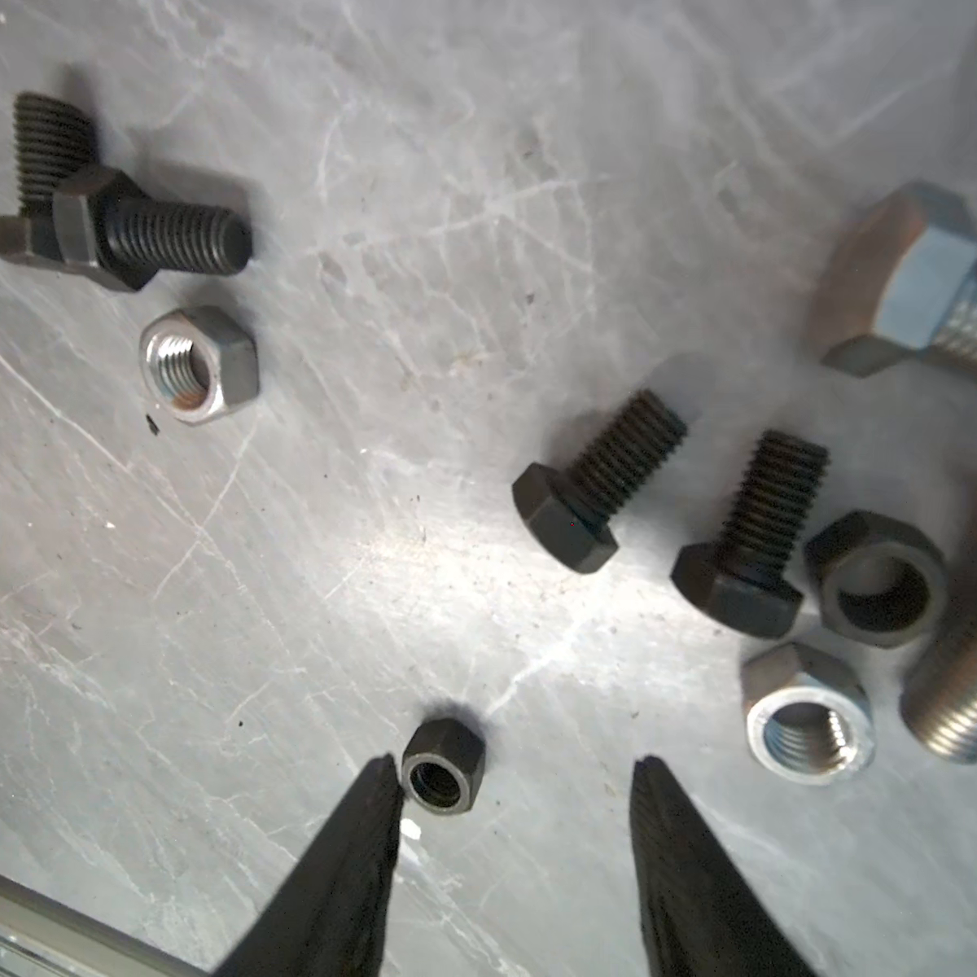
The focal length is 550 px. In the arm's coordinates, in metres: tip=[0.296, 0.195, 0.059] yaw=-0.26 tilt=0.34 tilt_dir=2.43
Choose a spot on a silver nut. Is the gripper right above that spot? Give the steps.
Silver nut: at (807, 719)
Going straight down, the gripper lands at: (563, 634)
Gap right in the image ≈ 0.054 m
Gap up in the image ≈ -0.005 m
Image right, in the arm's axes = (cos(yaw), sin(yaw)) = (cos(-0.26), sin(-0.26)) = (0.966, -0.257)
Image up, in the arm's axes = (-sin(yaw), cos(yaw)) = (0.257, 0.966)
Move = gap right · image right + gap up · image up = 0.054 · (0.966, -0.257) + (-0.005) · (0.257, 0.966) = (0.051, -0.019) m
Goal = tip + move = (0.296, 0.195) + (0.051, -0.019) = (0.347, 0.176) m
Length of the move = √(0.051² + (-0.019)²) = 0.054 m
Lined up (within 0.02 m)? 0.054 ≥ 0.02, so no
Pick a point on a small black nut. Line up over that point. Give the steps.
Small black nut: at (443, 766)
Going straight down, the gripper lands at: (563, 634)
Gap right in the image ≈ -0.029 m
Gap up in the image ≈ -0.036 m
Image right, in the arm's axes = (cos(yaw), sin(yaw)) = (cos(-0.26), sin(-0.26)) = (0.966, -0.257)
Image up, in the arm's axes = (-sin(yaw), cos(yaw)) = (0.257, 0.966)
Move = gap right · image right + gap up · image up = -0.029 · (0.966, -0.257) + (-0.036) · (0.257, 0.966) = (-0.037, -0.027) m
Goal = tip + move = (0.296, 0.195) + (-0.037, -0.027) = (0.259, 0.168) m
Length of the move = √((-0.037)² + (-0.027)²) = 0.046 m
Already lined up (within 0.02 m)? 0.046 ≥ 0.02, so no
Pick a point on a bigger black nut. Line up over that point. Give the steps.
Bigger black nut: at (880, 579)
Going straight down, the gripper lands at: (563, 634)
Gap right in the image ≈ 0.064 m
Gap up in the image ≈ 0.024 m
Image right, in the arm's axes = (cos(yaw), sin(yaw)) = (cos(-0.26), sin(-0.26)) = (0.966, -0.257)
Image up, in the arm's axes = (-sin(yaw), cos(yaw)) = (0.257, 0.966)
Move = gap right · image right + gap up · image up = 0.064 · (0.966, -0.257) + 0.024 · (0.257, 0.966) = (0.068, 0.007) m
Goal = tip + move = (0.296, 0.195) + (0.068, 0.007) = (0.364, 0.202) m
Length of the move = √(0.068² + 0.007²) = 0.068 m
Already lined up (within 0.02 m)? 0.068 ≥ 0.02, so no
